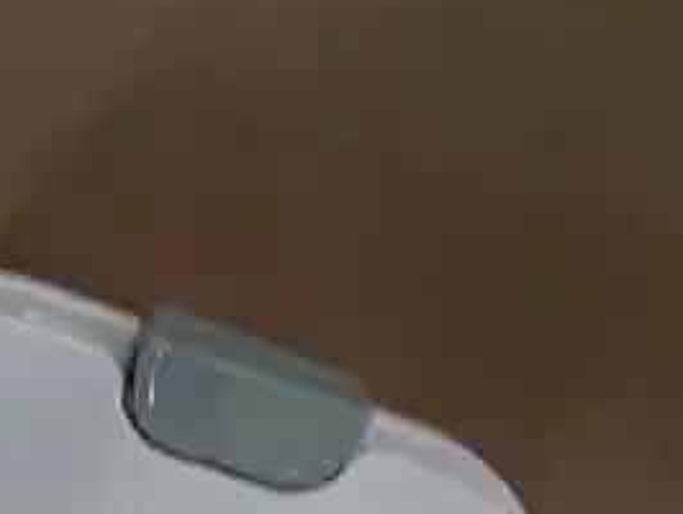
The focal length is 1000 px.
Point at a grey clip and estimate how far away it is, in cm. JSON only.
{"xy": [250, 402], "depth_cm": 25.9}
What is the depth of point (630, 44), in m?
0.410
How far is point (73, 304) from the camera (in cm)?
25.2
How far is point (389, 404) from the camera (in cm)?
42.8
